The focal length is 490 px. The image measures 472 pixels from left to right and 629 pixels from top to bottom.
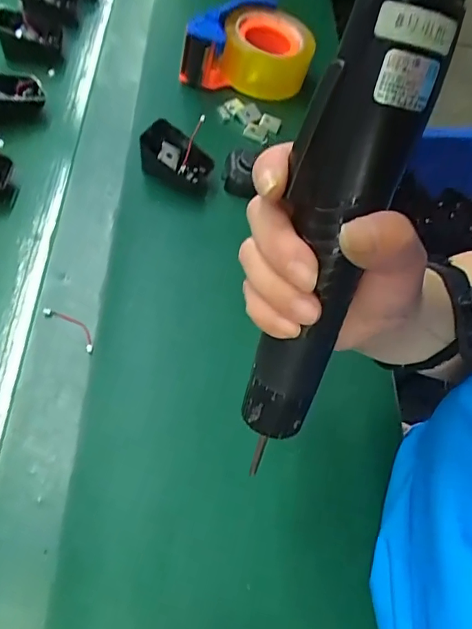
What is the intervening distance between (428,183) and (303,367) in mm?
773

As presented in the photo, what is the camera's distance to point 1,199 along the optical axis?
448 millimetres

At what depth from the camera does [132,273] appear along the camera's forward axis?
42.4 centimetres

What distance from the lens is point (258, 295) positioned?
0.704 ft

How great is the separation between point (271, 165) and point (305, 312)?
2.36 inches

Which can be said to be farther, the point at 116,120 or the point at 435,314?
the point at 116,120

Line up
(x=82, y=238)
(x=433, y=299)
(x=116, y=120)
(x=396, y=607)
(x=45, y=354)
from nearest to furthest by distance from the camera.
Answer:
(x=433, y=299) < (x=396, y=607) < (x=45, y=354) < (x=82, y=238) < (x=116, y=120)

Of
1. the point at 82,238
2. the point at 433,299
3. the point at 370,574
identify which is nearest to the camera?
the point at 433,299

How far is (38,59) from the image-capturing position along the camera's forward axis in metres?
0.546

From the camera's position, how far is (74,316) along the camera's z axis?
1.290 feet

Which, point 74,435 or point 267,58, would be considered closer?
point 74,435

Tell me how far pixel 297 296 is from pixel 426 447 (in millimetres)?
159

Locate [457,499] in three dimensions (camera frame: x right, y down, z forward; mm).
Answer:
(118, 98, 261)

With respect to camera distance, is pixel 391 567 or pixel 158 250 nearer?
pixel 391 567

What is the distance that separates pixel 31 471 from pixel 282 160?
0.270 metres

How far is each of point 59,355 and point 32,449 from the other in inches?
2.83

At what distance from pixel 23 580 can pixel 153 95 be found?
49.5 cm

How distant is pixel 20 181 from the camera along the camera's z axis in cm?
47.6

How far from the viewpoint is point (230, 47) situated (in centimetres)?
56.7

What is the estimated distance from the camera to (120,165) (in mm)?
495

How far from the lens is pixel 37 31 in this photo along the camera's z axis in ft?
1.769

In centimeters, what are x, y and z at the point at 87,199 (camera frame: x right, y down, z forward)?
(-14.0, -10.8, 46.6)

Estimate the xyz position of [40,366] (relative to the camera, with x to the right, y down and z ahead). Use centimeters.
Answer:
(-14.8, 3.9, 37.5)
